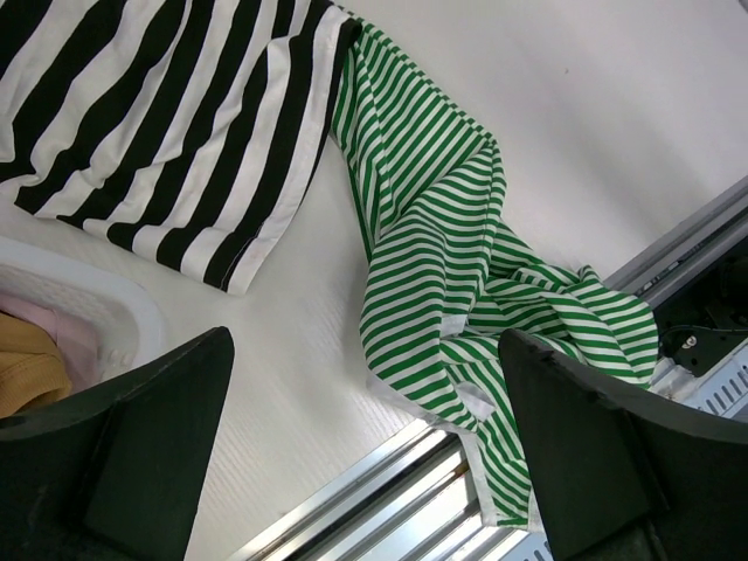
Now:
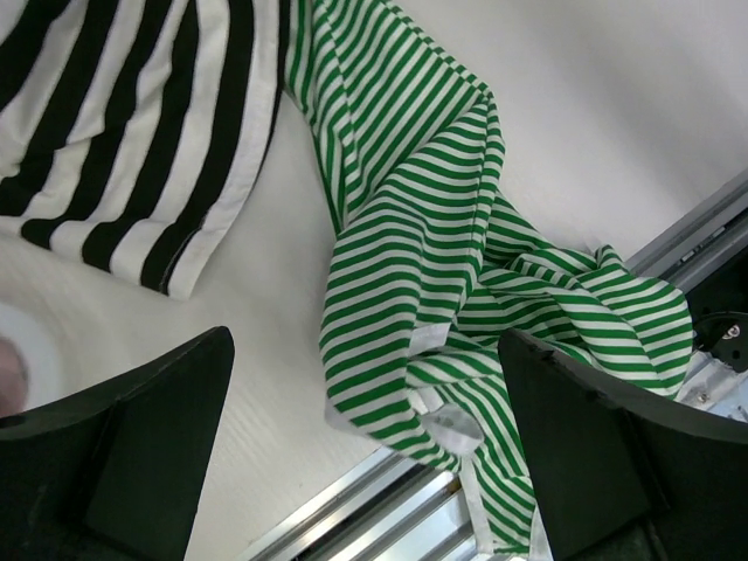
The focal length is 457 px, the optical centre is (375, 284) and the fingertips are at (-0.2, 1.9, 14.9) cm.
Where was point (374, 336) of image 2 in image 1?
[410, 317]
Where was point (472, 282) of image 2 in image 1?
[480, 289]
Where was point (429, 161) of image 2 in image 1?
[447, 190]
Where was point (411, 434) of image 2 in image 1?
[443, 392]
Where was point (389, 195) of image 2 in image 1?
[417, 213]
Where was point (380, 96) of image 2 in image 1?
[407, 138]
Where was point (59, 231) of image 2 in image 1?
[139, 234]
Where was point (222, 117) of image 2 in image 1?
[277, 149]
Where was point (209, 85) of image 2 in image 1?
[268, 123]
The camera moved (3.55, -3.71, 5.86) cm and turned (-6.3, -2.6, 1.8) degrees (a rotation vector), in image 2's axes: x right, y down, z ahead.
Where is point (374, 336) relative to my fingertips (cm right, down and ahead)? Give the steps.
Same point in image 1: (410, 317)
Lens distortion: small
Without the rotation = (410, 317) rotated by (6.3, 2.6, -1.8) degrees = (431, 265)
Shift in y = 265 - 336 = -71 px
Pixels from centre = 265 - 284 = -19 px
Depth = (focal length * move down - pixels from centre * move ahead) / shift = (457 * (-3.71) - (-19) * 5.86) / (-71) = (-1695.47 - (-111.34)) / (-71) = -1584.13 / (-71) = 22.3 cm
Right of the camera = (x - centre x) * depth / focal length = (374 - 375) * 22.3 / 457 = 0.0 cm
Down from the camera = (y - centre y) * depth / focal length = (336 - 284) * 22.3 / 457 = 2.5 cm
From the fingertips = (right, down, depth) - fingertips = (0.0, 2.5, 22.3) - (-0.2, 1.9, 14.9) = (0.2, 0.6, 7.4) cm
Between the fingers? no
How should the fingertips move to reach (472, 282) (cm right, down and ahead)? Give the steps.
Same point in image 1: (480, 289)
Lens distortion: small
Without the rotation = (480, 289) rotated by (6.3, 2.6, -1.8) degrees = (502, 235)
Shift in y = 235 - 282 = -47 px
Pixels from centre = 235 - 284 = -49 px
Depth = (focal length * move down - pixels from centre * move ahead) / shift = (457 * (-3.71) - (-49) * 5.86) / (-47) = (-1695.47 - (-287.14)) / (-47) = -1408.33 / (-47) = 30.0 cm
Right of the camera = (x - centre x) * depth / focal length = (472 - 375) * 30.0 / 457 = 6.4 cm
Down from the camera = (y - centre y) * depth / focal length = (282 - 284) * 30.0 / 457 = -0.1 cm
From the fingertips = (right, down, depth) - fingertips = (6.4, -0.1, 30.0) - (-0.2, 1.9, 14.9) = (6.6, -2.0, 15.1) cm
Between the fingers? no
